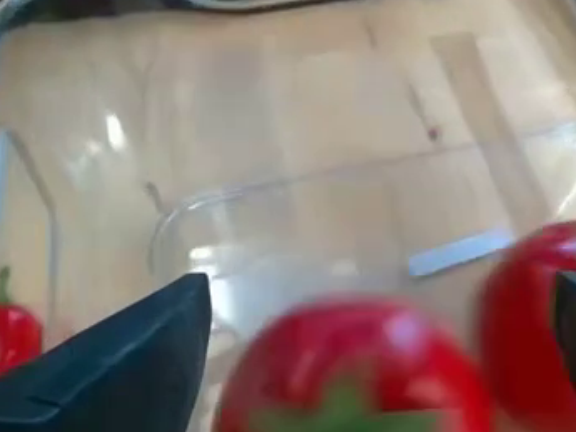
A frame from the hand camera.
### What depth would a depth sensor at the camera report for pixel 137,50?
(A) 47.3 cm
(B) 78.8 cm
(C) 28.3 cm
C

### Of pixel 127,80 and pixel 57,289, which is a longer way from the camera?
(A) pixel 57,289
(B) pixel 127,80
B

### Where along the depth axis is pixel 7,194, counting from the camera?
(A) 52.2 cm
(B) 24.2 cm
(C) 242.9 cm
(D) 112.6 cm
B

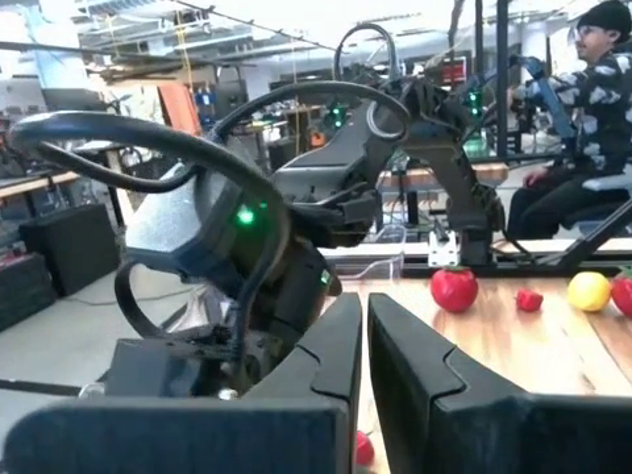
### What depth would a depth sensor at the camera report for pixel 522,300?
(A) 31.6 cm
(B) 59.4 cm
B

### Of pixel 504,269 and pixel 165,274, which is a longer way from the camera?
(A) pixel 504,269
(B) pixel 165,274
B

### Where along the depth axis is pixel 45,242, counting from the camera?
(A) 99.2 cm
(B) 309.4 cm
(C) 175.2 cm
B

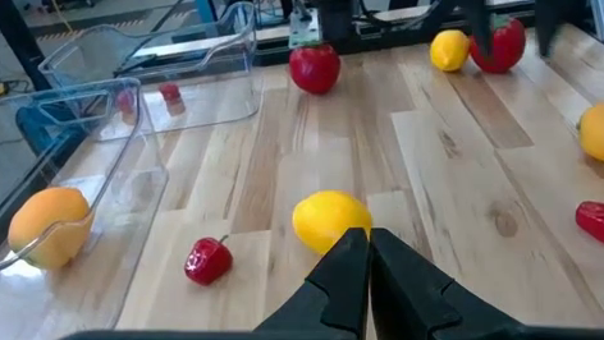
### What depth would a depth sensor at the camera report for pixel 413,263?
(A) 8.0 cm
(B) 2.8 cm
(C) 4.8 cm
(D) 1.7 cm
A

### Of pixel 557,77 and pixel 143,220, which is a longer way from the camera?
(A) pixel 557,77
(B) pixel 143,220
A

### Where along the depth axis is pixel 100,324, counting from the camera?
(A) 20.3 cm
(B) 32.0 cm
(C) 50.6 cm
B

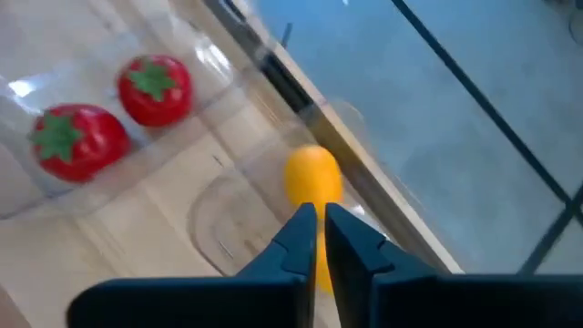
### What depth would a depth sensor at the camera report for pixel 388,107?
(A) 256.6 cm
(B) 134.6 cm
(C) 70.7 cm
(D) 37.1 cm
B

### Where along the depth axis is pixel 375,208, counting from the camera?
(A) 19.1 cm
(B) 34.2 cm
B

